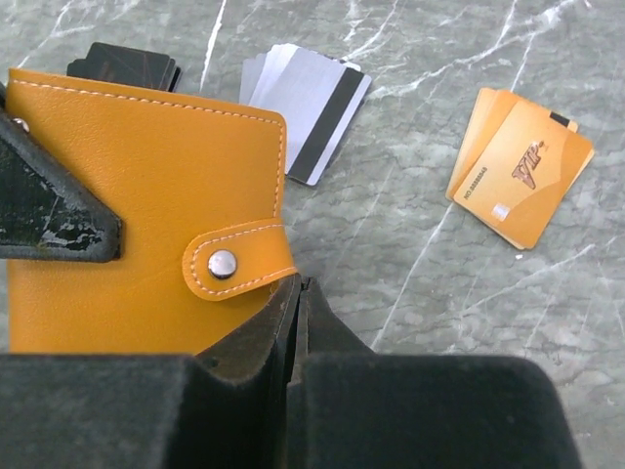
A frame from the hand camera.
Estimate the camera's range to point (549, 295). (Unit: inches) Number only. 9.5
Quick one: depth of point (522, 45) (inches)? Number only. 11.4
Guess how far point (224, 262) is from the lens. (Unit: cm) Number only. 13.2
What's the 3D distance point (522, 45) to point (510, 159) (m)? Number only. 0.093
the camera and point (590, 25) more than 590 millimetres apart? Nope
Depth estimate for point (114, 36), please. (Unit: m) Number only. 0.290
